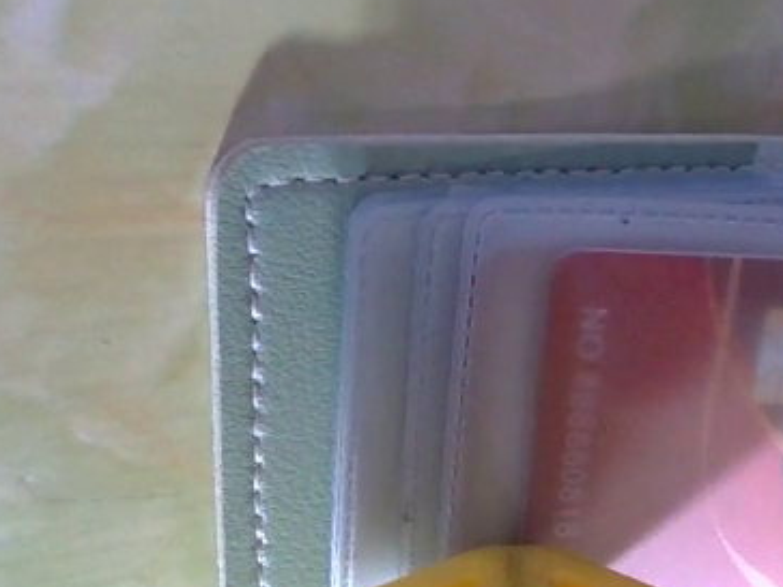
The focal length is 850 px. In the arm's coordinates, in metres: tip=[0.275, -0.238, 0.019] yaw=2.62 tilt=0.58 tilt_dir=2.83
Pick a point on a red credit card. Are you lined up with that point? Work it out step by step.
Red credit card: pixel (769, 431)
Spot straight below the gripper: (513, 538)
Error right in the picture: about 0.025 m
Error up in the picture: about 0.013 m
Picture right, in the arm's axes = (cos(yaw), sin(yaw)) = (cos(2.62), sin(2.62)) = (-0.867, 0.498)
Picture up, in the arm's axes = (-sin(yaw), cos(yaw)) = (-0.498, -0.867)
Move = error right * picture right + error up * picture up = 0.025 * (-0.867, 0.498) + 0.013 * (-0.498, -0.867) = (-0.028, 0.001) m
Goal = tip + move = (0.275, -0.238) + (-0.028, 0.001) = (0.247, -0.237) m
Distance to move = sqrt((-0.028)^2 + 0.001^2) = 0.028 m
Lined up (within 0.02 m)? 0.028 >= 0.02, so no
